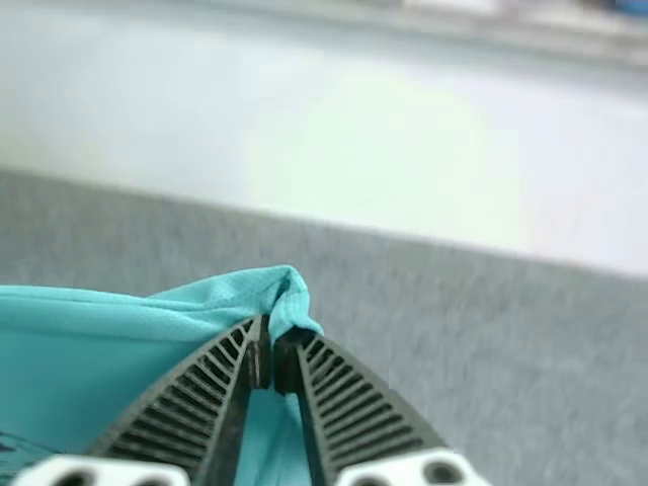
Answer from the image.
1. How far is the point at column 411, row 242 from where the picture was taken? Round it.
0.55 m
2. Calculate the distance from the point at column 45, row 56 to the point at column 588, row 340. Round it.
0.65 m
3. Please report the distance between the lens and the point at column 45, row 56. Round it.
0.49 m
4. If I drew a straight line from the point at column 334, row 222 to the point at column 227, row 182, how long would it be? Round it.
0.14 m
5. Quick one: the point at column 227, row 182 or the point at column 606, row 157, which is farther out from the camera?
The point at column 227, row 182
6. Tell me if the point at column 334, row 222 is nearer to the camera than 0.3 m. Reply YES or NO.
NO
